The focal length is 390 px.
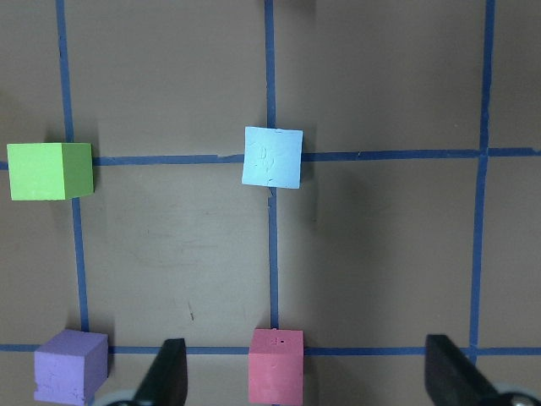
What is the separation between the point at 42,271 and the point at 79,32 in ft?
0.95

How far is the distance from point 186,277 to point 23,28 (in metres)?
0.35

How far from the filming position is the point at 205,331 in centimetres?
48.7

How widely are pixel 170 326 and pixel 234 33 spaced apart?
0.36 meters

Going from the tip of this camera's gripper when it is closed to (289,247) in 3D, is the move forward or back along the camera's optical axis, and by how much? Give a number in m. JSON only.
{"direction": "forward", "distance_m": 0.307}

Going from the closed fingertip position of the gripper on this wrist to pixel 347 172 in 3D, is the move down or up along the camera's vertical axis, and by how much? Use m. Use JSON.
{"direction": "up", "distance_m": 0.094}

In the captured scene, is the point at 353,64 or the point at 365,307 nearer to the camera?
the point at 353,64

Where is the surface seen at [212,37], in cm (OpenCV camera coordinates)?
(-6.8, -18.8, 44.1)

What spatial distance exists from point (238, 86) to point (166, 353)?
14.36 inches

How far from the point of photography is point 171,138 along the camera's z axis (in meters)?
0.46

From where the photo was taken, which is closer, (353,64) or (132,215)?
(353,64)

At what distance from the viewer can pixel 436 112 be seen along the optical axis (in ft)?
1.44

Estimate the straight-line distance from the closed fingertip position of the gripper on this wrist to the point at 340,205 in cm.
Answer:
31.0

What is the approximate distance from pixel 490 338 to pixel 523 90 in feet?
0.95

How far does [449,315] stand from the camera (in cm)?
46.9

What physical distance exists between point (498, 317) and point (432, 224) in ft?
0.46

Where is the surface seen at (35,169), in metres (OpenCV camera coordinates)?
(-0.249, -0.037, 0.410)

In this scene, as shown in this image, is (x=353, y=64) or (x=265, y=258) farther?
(x=265, y=258)

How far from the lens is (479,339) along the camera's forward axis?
47.1 centimetres

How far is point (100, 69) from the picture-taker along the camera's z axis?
451 mm

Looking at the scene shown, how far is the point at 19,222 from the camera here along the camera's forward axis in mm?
481

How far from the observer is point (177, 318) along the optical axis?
487 millimetres

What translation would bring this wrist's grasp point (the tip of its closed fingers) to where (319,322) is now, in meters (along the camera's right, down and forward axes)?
(0.044, 0.086, 0.318)

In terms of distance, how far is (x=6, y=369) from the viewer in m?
0.51

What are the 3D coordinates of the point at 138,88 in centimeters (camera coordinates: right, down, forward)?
(-15.5, -13.4, 45.2)
